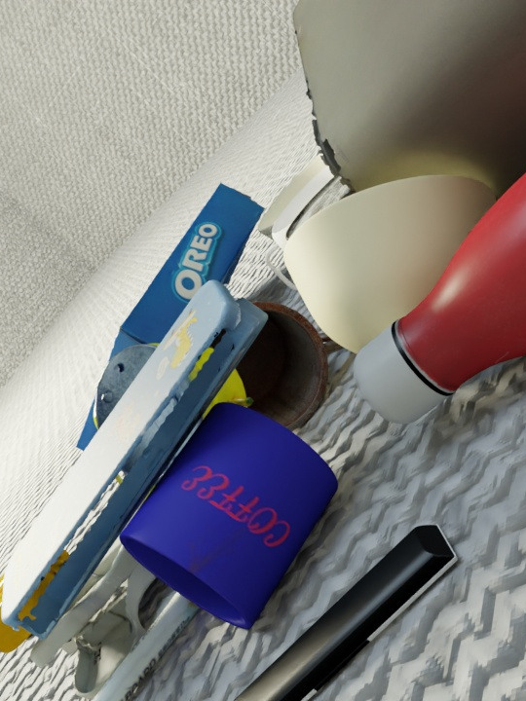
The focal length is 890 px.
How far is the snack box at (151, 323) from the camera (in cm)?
88.2
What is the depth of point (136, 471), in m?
0.437
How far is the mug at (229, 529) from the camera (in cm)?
47.1
